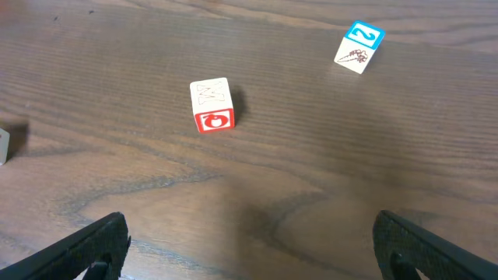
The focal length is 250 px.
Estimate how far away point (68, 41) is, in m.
0.26
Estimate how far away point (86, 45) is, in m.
0.26
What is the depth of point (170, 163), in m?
0.20
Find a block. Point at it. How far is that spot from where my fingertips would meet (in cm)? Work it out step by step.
Where the fingertips would meet: at (246, 231), depth ~ 9.5 cm
Block: at (363, 37), depth ~ 22.2 cm
Ahead = object depth - fingertip depth = 22.2 - 9.5 = 12.7 cm
Right of the fingertips ~ 10.4 cm
Down from the fingertips ~ -12.5 cm
Total distance = sqrt(ahead**2 + right**2 + down**2) = sqrt(12.7**2 + 10.4**2 + (-12.5)**2) = 20.6 cm
